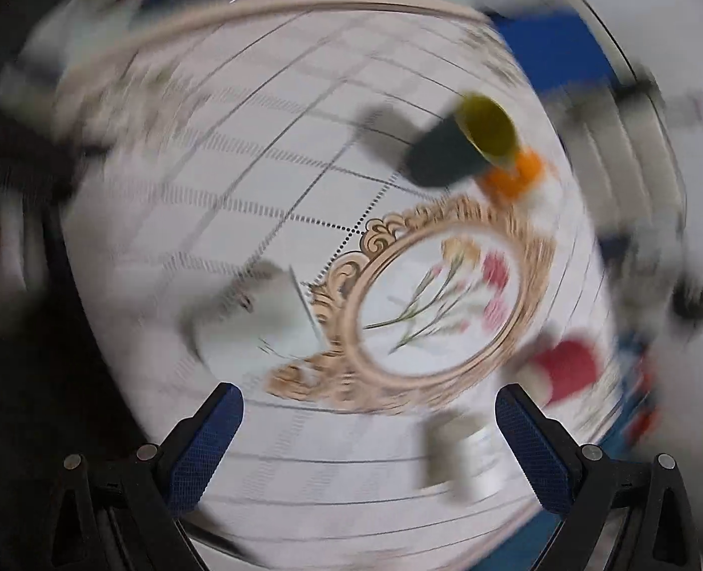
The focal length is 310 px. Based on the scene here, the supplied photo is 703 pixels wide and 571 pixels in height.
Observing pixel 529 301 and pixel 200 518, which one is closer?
pixel 200 518

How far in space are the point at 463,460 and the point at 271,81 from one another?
43.1 cm

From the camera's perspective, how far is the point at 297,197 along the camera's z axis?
0.898ft

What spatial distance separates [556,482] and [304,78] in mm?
368

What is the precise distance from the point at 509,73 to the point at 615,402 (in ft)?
2.180

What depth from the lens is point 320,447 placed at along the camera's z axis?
0.272 m

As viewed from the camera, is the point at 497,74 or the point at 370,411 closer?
the point at 370,411

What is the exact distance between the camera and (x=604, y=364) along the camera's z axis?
0.412 meters

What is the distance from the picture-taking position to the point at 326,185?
28.1 cm

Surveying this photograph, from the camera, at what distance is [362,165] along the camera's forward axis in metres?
0.292

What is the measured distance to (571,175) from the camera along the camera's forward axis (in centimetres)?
39.0

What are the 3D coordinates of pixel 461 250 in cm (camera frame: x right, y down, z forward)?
(11.9, -3.8, 32.0)

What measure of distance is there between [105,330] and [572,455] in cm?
33.0

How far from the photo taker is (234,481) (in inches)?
9.68

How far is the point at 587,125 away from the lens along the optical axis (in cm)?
72.0

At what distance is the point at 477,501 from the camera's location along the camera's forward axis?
0.242m

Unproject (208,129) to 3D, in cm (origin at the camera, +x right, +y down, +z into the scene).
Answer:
(-14.0, -15.2, 25.0)

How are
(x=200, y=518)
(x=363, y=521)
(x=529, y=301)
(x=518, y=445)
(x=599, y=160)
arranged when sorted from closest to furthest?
(x=518, y=445), (x=200, y=518), (x=363, y=521), (x=529, y=301), (x=599, y=160)

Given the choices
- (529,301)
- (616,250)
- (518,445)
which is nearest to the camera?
(518,445)

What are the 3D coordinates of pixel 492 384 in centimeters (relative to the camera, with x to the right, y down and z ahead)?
(16.8, 11.8, 33.0)

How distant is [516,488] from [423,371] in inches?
11.29

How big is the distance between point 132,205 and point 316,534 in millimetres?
393

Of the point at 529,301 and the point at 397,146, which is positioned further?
the point at 529,301
